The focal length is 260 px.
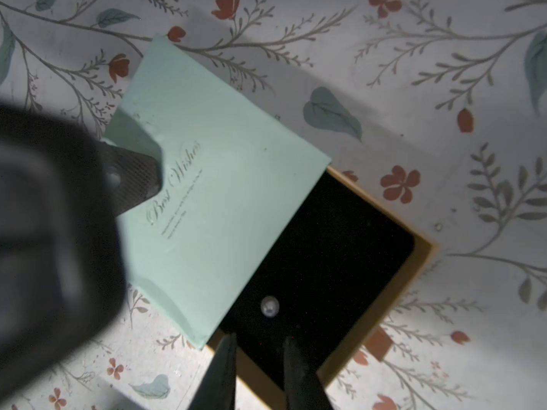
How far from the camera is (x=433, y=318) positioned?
122mm

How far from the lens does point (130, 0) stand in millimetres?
153

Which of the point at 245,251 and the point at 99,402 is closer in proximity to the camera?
the point at 245,251

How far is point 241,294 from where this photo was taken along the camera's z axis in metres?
0.117

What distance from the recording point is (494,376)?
4.62 inches

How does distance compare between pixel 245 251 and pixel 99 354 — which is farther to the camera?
pixel 99 354

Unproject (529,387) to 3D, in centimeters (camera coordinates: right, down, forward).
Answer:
(10.9, 7.3, 11.5)

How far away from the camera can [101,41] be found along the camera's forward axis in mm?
157

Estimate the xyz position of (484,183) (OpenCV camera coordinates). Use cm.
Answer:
(9.2, -0.9, 11.7)

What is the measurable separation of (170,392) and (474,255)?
0.174 metres

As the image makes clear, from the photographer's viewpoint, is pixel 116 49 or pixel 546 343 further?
pixel 116 49

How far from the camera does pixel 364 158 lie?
0.127m

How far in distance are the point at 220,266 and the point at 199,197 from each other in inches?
1.10

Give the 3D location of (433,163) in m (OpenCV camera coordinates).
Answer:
(0.073, -0.018, 0.121)

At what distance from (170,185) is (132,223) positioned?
2.5 centimetres

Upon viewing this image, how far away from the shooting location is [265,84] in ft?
0.447

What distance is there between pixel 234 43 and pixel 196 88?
0.168 ft

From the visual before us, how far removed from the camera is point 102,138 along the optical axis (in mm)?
116

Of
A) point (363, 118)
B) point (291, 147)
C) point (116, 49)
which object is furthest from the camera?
point (116, 49)

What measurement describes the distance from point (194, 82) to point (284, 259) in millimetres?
80

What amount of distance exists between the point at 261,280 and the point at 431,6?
139mm

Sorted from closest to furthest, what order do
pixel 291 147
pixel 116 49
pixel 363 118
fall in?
pixel 291 147 → pixel 363 118 → pixel 116 49

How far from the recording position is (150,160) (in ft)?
0.345
